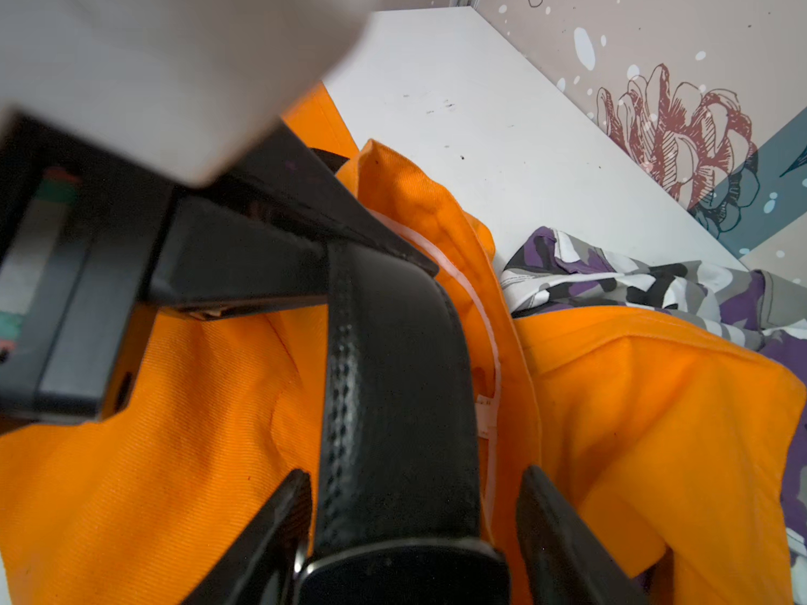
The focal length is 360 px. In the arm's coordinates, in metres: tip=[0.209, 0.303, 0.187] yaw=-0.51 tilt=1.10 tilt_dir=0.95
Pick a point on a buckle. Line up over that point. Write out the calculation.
Buckle: pixel (400, 574)
Going straight down, the gripper lands at: (418, 484)
Offset right in the image ≈ -0.009 m
Offset up in the image ≈ -0.017 m
Image right, in the arm's axes = (cos(yaw), sin(yaw)) = (cos(-0.51), sin(-0.51)) = (0.873, -0.488)
Image up, in the arm's axes = (-sin(yaw), cos(yaw)) = (0.488, 0.873)
Move = offset right · image right + offset up · image up = -0.009 · (0.873, -0.488) + (-0.017) · (0.488, 0.873) = (-0.016, -0.010) m
Goal = tip + move = (0.209, 0.303) + (-0.016, -0.010) = (0.193, 0.293) m
Length of the move = √((-0.016)² + (-0.010)²) = 0.019 m
Lined up to begin with (within 0.02 m)? 0.019 < 0.02, so yes
